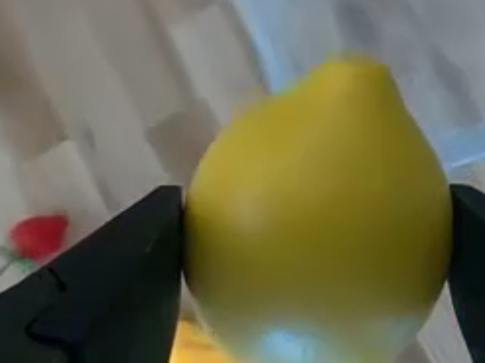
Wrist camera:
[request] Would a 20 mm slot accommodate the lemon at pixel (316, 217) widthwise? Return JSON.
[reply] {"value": false}
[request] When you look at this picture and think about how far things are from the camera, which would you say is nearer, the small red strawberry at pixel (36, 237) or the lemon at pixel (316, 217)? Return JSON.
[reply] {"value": "lemon"}
